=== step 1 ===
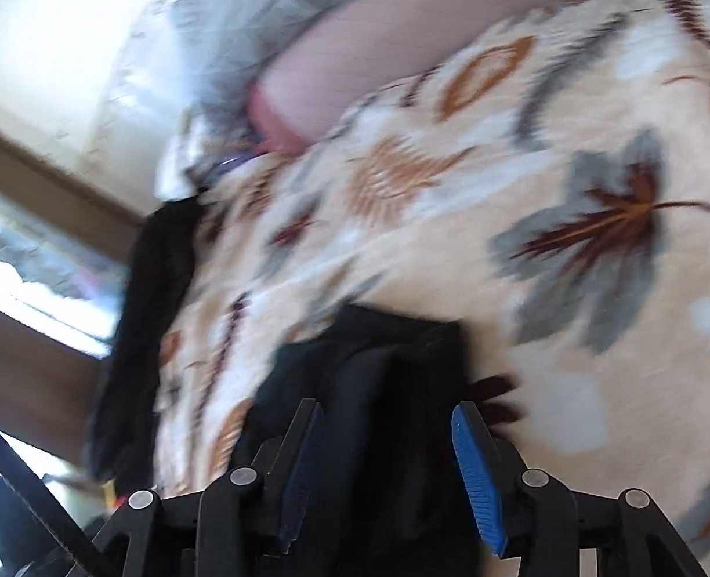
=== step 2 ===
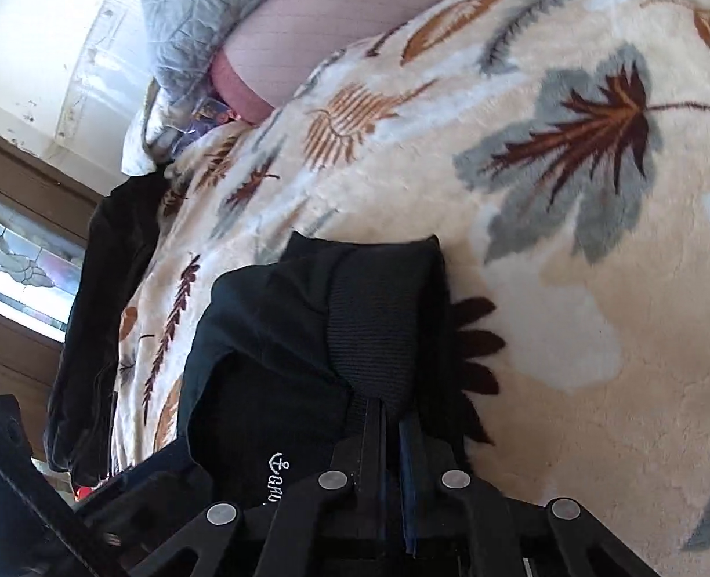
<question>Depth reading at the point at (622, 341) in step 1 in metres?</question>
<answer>around 0.142 m</answer>
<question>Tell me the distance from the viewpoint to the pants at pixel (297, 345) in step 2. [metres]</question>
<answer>around 0.147 m</answer>
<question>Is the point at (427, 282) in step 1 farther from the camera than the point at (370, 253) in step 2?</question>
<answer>yes</answer>
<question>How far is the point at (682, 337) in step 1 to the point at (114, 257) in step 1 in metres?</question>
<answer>around 1.541 m</answer>
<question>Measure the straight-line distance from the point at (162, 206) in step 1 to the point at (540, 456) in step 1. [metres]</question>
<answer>around 0.977 m</answer>
